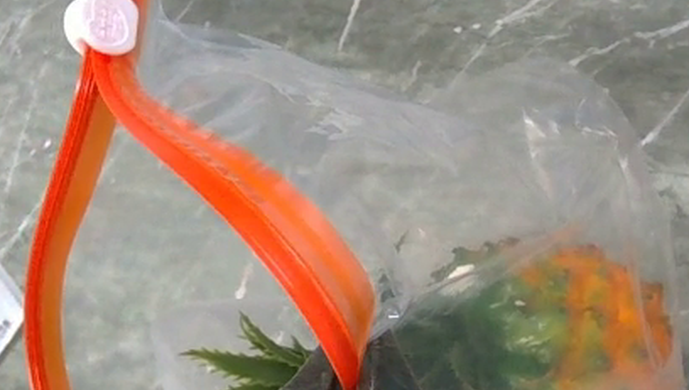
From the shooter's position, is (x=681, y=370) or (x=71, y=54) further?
(x=71, y=54)

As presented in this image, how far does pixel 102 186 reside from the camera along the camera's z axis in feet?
1.656

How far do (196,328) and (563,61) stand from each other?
0.858 feet

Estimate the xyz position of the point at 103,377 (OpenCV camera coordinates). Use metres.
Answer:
(-0.153, 0.117, 0.469)

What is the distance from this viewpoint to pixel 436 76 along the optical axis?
427mm

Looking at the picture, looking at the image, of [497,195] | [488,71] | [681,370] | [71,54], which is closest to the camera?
[681,370]

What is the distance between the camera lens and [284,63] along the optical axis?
466mm

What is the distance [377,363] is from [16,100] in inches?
20.01

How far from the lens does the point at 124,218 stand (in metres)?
0.492

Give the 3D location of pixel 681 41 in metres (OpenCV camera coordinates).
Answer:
(0.175, -0.080, 0.376)

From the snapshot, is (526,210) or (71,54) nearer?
(526,210)

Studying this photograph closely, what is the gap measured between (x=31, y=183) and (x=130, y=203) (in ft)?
0.296

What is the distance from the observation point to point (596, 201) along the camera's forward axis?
36.5 cm

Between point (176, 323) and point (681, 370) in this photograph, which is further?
point (176, 323)

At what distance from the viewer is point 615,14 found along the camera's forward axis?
393 millimetres

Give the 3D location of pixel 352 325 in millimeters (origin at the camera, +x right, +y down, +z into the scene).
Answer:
(1, 22, 120)

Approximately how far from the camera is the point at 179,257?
1.532 feet

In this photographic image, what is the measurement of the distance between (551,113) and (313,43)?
0.158 m

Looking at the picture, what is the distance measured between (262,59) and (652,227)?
25.5cm

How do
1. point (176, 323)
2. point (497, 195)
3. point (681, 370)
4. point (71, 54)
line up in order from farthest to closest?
point (71, 54) > point (176, 323) > point (497, 195) > point (681, 370)

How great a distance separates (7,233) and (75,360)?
112 mm

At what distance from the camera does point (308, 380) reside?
0.113 metres

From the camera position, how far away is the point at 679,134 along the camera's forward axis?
1.198 feet
